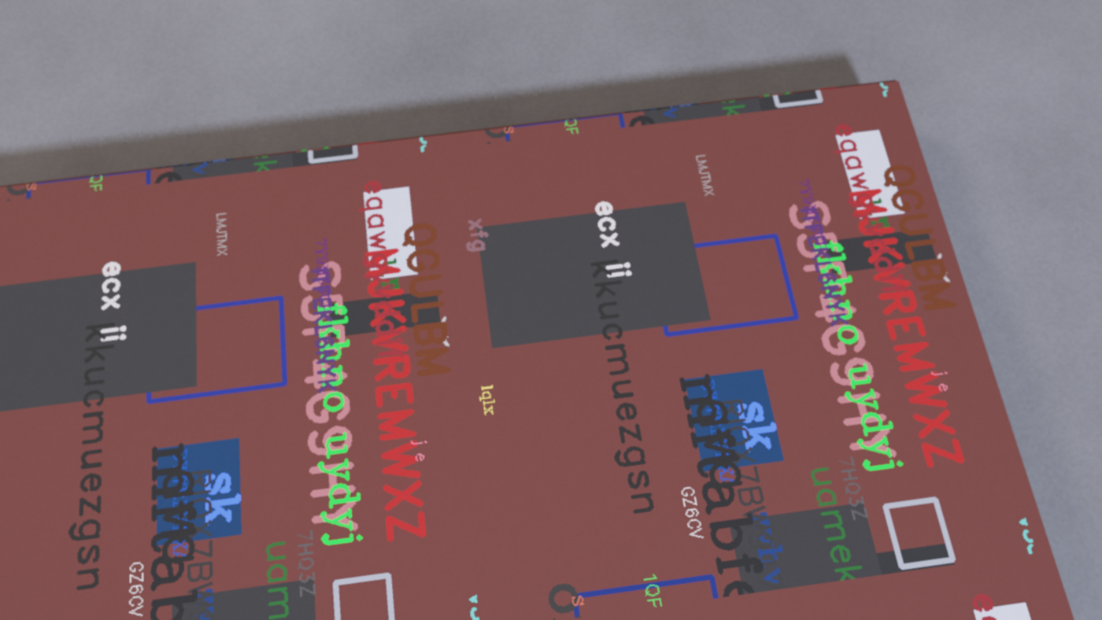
[request] Depth-wise, which is further back, the spot at pixel <374, 278> or the spot at pixel <1018, 5>?
[reply] spot at pixel <1018, 5>
[request] distance camera the spot at pixel <970, 458>
I need it in inches.
[reply] 7.1
[request] Between the spot at pixel <480, 562> and the spot at pixel <629, 128>, which is nearer the lens?
[reply] spot at pixel <480, 562>
[request] From the spot at pixel <1018, 5>, how far is the spot at pixel <970, 458>? I need it in inches.
[reply] 4.2
